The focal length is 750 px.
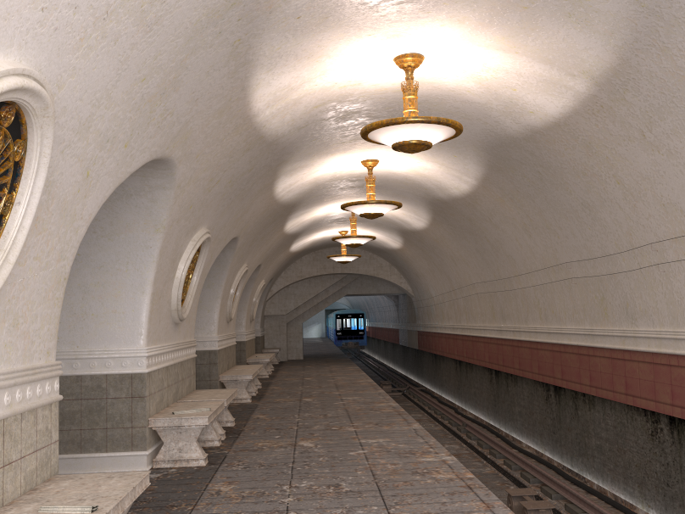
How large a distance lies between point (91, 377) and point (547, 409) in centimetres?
802

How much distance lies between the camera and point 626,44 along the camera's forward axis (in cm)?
599

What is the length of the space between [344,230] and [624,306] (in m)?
13.0

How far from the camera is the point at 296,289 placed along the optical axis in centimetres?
2727

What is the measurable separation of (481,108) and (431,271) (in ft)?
41.4

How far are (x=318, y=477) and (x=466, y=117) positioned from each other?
468 cm

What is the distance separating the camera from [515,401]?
582 inches

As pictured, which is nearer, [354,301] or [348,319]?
[348,319]

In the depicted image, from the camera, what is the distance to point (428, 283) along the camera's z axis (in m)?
22.7

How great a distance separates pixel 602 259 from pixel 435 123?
12.4 ft

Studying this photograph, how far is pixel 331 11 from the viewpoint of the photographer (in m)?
5.92

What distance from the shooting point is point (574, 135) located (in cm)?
806

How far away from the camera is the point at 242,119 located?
732cm

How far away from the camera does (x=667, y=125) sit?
6570 millimetres

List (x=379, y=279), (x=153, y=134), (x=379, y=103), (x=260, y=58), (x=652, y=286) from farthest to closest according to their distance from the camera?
(x=379, y=279) → (x=379, y=103) → (x=652, y=286) → (x=260, y=58) → (x=153, y=134)

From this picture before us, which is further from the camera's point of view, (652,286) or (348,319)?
(348,319)

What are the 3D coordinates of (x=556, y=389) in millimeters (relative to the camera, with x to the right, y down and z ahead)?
(3516, 2178, 12251)

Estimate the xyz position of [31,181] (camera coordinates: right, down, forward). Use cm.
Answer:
(-160, -39, 393)

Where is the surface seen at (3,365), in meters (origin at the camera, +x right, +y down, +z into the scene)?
(-1.85, 0.60, 4.17)

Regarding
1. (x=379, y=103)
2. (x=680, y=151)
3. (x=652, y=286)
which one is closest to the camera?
(x=680, y=151)

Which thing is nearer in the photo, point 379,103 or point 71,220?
point 71,220

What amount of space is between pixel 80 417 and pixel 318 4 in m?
4.71

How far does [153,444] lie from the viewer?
7991 mm
